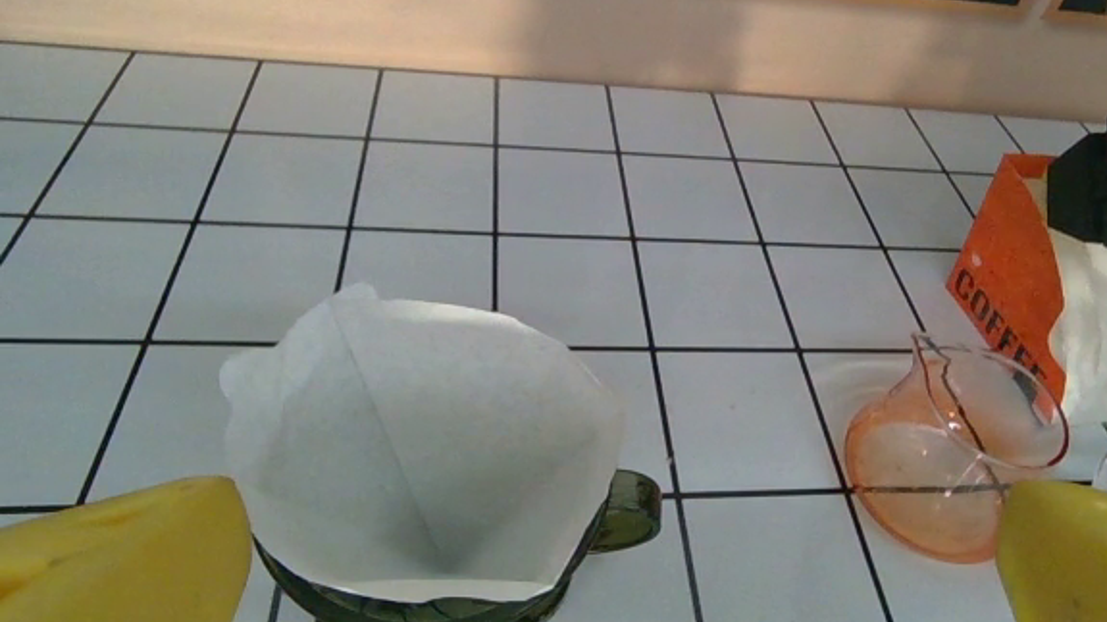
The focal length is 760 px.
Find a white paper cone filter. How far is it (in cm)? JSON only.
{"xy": [424, 447], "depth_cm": 25.6}
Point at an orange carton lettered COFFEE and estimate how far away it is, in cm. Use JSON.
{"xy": [1017, 278], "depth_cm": 49.0}
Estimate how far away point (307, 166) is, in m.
0.559
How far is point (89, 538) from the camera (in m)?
0.074
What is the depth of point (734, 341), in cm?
50.3
